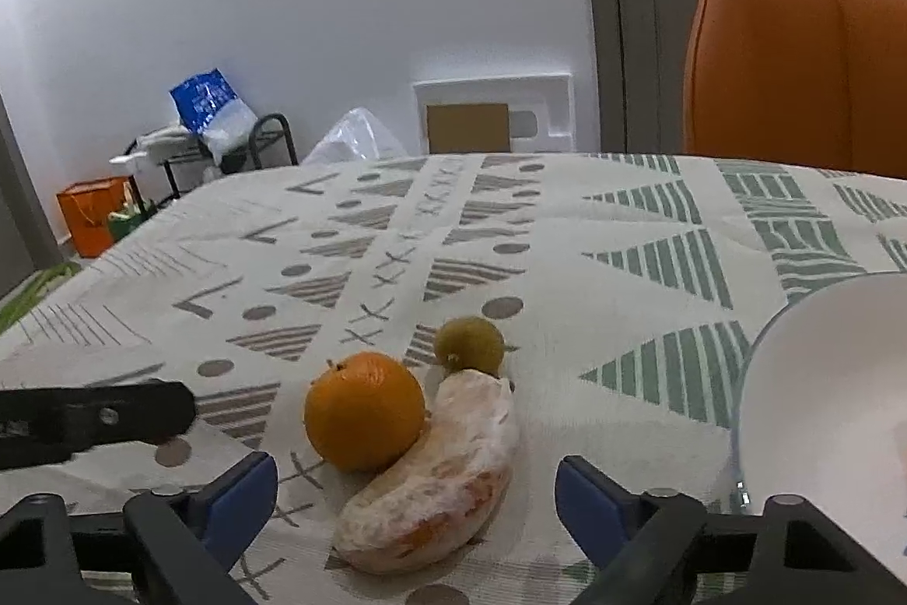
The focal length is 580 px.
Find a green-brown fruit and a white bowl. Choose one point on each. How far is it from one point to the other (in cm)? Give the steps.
Green-brown fruit: at (470, 343), depth ≈ 22.6 cm
White bowl: at (810, 355), depth ≈ 17.0 cm
Gap across the image ≈ 11.8 cm
Depth gap = 22.6 - 17.0 = 5.6 cm
Straight-line distance = √(gap across the image² + depth gap²) = √(11.8² + 5.6²) = 13.1 cm
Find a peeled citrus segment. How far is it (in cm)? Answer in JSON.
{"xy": [437, 489], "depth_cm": 17.1}
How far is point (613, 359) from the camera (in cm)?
22.3
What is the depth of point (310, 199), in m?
0.436
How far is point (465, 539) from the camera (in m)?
0.168
